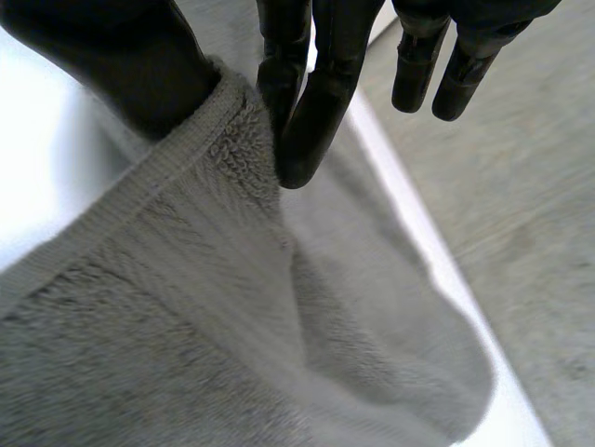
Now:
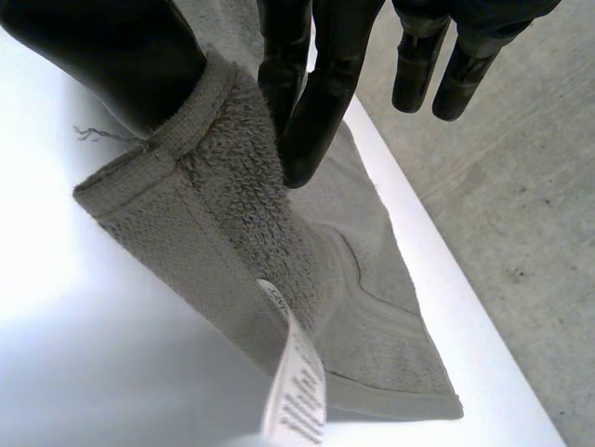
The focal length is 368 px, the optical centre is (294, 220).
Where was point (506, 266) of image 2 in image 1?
[560, 356]
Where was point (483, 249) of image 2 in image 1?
[530, 329]
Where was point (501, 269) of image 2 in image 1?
[553, 358]
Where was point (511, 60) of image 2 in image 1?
[571, 112]
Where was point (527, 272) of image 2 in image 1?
[589, 368]
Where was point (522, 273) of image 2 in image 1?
[581, 368]
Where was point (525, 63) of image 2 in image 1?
[588, 118]
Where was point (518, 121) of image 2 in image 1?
[578, 183]
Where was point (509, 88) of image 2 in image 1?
[568, 144]
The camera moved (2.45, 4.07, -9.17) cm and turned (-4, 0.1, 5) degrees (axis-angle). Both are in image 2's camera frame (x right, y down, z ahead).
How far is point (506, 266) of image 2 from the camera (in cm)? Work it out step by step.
In image 1: (560, 356)
Lens distortion: small
Without the rotation = (560, 356) rotated by (4, -0.1, -5) degrees = (563, 304)
Disparity in x = 563 - 506 = 57 px
Pixels from centre = 563 - 294 = 269 px
Depth = (focal length * move right - pixels from centre * move ahead) / disparity = (368 * 2.45 - 269 * (-9.17)) / 57 = (901.6 - (-2466.73)) / 57 = 3368.33 / 57 = 59.1 cm
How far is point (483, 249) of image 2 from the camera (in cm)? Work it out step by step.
In image 1: (530, 329)
Lens distortion: small
Without the rotation = (530, 329) rotated by (4, -0.1, -5) degrees = (533, 281)
Disparity in x = 533 - 483 = 50 px
Pixels from centre = 533 - 294 = 239 px
Depth = (focal length * move right - pixels from centre * move ahead) / disparity = (368 * 2.45 - 239 * (-9.17)) / 50 = (901.6 - (-2191.63)) / 50 = 3093.23 / 50 = 61.9 cm
